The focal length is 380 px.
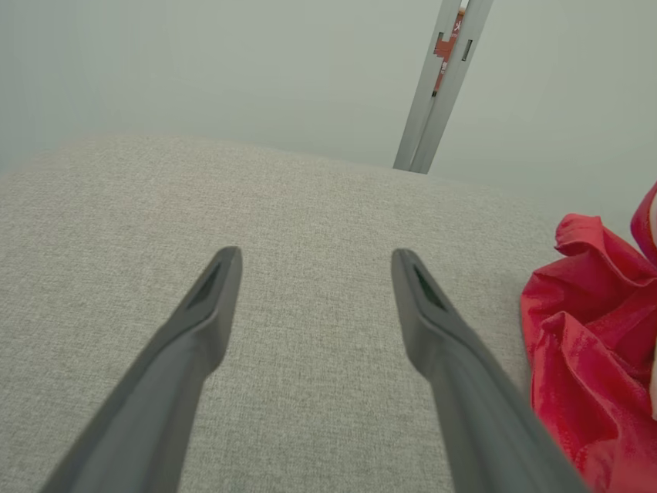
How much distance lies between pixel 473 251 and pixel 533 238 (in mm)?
85

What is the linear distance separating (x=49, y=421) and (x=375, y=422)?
156 millimetres

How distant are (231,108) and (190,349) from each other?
72.5 centimetres

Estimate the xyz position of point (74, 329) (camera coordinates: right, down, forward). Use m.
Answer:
(-0.142, 0.046, 0.200)

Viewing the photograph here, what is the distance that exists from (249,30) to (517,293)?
60.9 centimetres

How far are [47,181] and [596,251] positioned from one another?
0.427m

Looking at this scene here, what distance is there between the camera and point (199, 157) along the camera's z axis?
1.297 feet

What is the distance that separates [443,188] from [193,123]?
0.526m

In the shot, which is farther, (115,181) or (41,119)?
(41,119)

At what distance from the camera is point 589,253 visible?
0.236m

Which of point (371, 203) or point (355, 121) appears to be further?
point (355, 121)

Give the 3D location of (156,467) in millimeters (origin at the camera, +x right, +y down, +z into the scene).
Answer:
(-27, 35, 58)

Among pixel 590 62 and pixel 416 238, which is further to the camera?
pixel 590 62

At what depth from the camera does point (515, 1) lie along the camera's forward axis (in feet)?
2.027

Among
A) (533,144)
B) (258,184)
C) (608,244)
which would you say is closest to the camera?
(608,244)

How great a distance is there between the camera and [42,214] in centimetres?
27.5

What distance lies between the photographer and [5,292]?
21.0cm

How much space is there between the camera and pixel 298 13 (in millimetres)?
625

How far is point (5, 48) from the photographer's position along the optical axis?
639 mm

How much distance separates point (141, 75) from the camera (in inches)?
26.67

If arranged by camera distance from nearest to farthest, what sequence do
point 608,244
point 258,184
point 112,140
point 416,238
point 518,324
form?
point 608,244 → point 518,324 → point 416,238 → point 258,184 → point 112,140

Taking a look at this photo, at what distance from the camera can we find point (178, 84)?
2.259ft

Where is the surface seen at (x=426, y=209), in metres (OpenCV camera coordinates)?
(0.095, -0.037, 0.376)
